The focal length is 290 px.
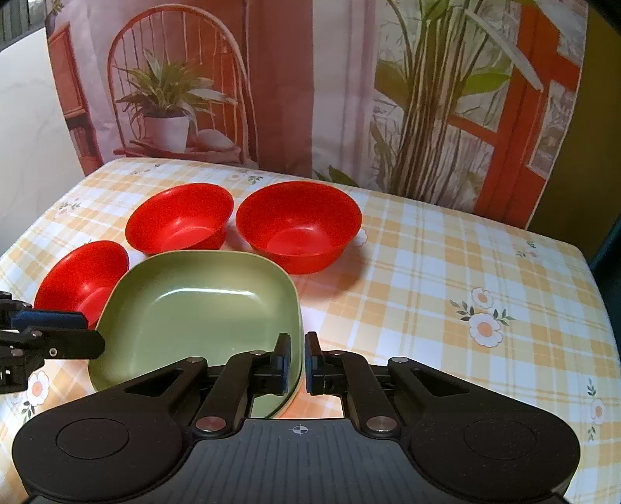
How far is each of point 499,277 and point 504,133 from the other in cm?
21.6

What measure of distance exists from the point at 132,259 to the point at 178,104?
0.371 metres

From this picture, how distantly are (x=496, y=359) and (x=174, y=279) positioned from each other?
28.6 centimetres

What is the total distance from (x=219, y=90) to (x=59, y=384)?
0.508 metres

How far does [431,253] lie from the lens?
0.995 feet

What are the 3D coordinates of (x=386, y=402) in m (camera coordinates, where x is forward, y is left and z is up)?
(0.064, -0.022, -0.032)

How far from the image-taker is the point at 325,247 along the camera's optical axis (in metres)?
0.306

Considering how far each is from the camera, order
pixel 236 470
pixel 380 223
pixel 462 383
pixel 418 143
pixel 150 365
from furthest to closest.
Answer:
pixel 418 143 → pixel 380 223 → pixel 150 365 → pixel 462 383 → pixel 236 470

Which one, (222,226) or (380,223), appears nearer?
(222,226)

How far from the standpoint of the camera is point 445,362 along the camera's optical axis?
0.699ft

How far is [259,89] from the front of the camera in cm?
41.7

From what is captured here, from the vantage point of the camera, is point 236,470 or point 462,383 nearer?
point 236,470

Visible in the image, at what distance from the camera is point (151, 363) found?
17.6 centimetres

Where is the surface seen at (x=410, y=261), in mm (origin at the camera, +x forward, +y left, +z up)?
(294, -121, 10)

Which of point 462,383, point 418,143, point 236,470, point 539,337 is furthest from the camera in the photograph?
point 418,143

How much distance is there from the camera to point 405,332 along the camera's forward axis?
0.236 meters

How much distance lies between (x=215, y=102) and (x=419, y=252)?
44.0cm

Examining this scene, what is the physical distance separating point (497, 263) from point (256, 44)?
0.470 m

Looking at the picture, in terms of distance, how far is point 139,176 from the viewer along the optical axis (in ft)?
1.473

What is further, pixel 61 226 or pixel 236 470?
pixel 61 226

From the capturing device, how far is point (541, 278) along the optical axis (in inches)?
10.64

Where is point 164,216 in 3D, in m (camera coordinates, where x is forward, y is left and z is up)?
(0.313, 0.155, 0.064)

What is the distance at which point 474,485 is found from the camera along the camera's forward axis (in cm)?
3.3
